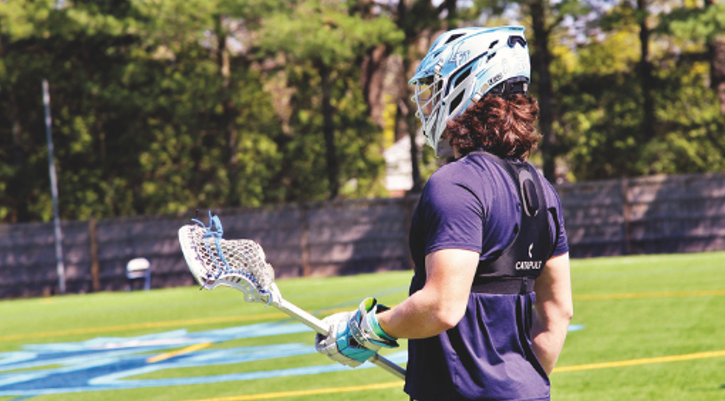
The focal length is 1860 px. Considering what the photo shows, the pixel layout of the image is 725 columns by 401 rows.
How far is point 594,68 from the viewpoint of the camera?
78.6m

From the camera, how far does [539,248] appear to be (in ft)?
19.3

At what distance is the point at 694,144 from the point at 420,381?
59.5m

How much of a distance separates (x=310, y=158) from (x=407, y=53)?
991cm

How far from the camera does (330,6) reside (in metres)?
61.2

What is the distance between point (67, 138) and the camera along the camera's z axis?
70.3m

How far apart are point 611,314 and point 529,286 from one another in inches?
756

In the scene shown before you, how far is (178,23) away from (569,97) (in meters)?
16.6

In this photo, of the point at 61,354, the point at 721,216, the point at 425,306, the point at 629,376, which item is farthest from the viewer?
the point at 721,216

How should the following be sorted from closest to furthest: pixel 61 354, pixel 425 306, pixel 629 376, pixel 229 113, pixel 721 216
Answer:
1. pixel 425 306
2. pixel 629 376
3. pixel 61 354
4. pixel 721 216
5. pixel 229 113

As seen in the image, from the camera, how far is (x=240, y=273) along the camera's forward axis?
684 centimetres

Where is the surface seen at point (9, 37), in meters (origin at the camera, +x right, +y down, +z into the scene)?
(-12.15, -5.60, 63.90)

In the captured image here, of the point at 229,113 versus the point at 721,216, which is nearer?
the point at 721,216

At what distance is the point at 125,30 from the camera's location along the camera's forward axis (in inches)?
2339

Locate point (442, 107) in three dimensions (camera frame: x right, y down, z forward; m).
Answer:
(0.27, -0.31, 6.18)

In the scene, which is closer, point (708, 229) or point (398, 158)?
point (708, 229)

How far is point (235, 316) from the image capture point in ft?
101

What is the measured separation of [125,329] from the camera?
29.4 metres

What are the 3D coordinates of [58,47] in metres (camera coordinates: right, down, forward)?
(-10.80, -5.44, 66.12)

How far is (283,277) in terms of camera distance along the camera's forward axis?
187ft

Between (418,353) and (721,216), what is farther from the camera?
(721,216)

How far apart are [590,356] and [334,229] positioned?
127 feet

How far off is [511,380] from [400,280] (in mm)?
38264
